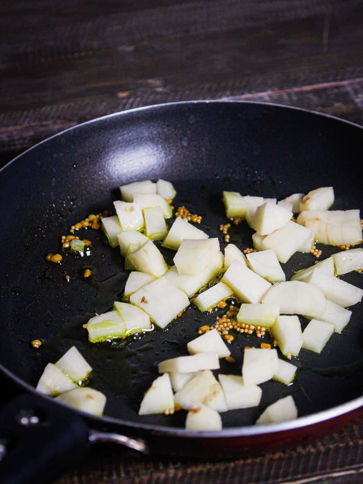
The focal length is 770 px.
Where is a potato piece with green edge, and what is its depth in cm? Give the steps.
Location: (296, 299)
Edges: (266, 292), (325, 303)
Size in pixels = √((325 - 266)² + (303 - 292)²) = 60 px
Physical size ≈ 3.6 cm
Distance = focal length × physical size / size in pixels = 770 × 3.6 / 60 = 46.2 cm
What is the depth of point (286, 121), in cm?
56.7
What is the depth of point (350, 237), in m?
0.513
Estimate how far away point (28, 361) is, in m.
0.446
